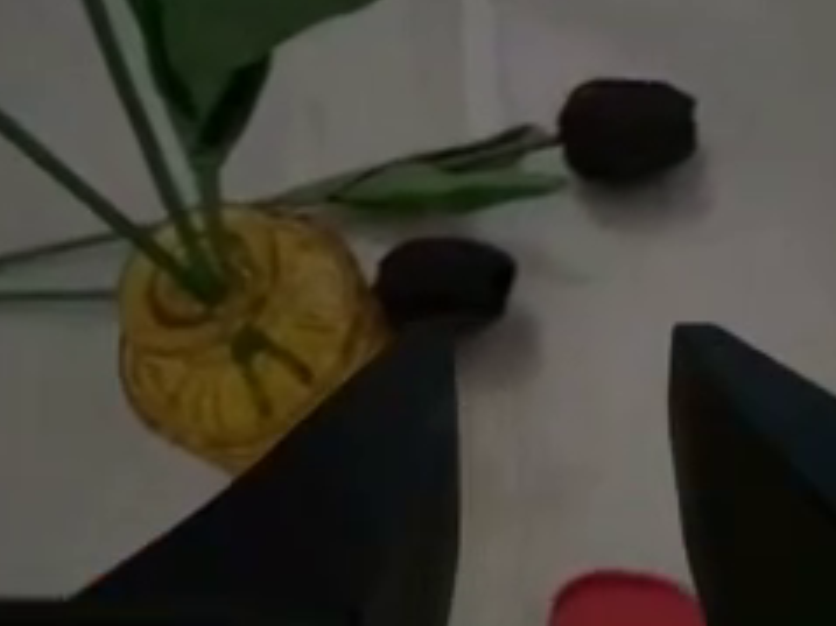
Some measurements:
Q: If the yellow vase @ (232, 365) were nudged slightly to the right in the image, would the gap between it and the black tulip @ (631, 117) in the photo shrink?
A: yes
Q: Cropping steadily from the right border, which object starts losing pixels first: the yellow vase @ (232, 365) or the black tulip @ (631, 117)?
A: the black tulip
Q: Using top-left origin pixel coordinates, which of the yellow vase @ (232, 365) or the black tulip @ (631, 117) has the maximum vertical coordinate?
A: the yellow vase
